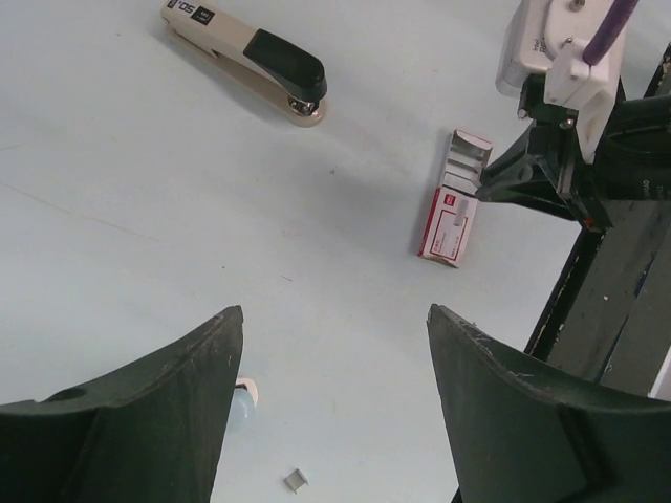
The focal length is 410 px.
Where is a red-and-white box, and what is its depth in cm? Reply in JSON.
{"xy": [455, 203], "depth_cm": 38.0}
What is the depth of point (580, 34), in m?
0.172
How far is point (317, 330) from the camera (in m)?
0.366
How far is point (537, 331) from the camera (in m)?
0.406
